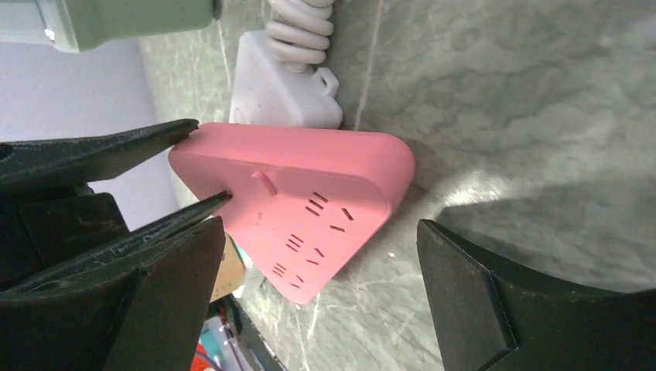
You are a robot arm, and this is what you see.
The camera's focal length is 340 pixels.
fingers to the pink power strip seen at (317, 182) forward along the gripper's axis ... 0.3 inches
